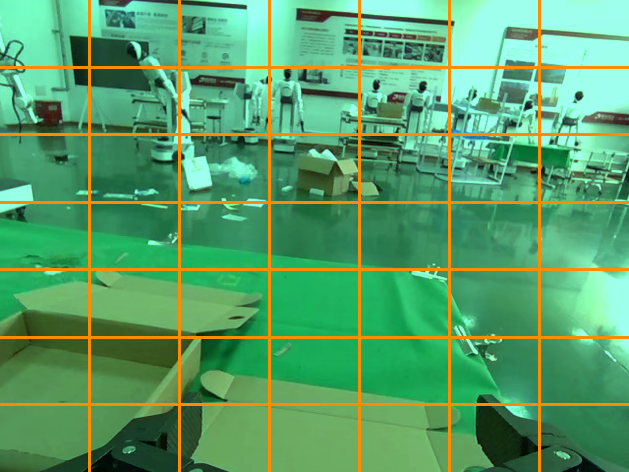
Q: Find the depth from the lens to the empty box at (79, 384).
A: around 0.45 meters
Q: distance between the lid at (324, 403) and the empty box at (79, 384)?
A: around 0.29 meters
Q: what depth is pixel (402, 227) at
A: around 3.62 meters
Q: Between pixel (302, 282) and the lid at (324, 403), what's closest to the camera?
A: the lid at (324, 403)
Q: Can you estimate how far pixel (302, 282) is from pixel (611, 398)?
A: around 1.67 meters
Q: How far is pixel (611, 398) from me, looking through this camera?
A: around 1.63 meters
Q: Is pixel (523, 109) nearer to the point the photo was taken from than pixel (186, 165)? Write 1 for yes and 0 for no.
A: 0
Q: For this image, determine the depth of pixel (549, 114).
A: around 5.89 meters
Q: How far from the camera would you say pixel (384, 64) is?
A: around 5.98 meters
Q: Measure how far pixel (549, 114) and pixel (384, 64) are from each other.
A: around 2.67 meters
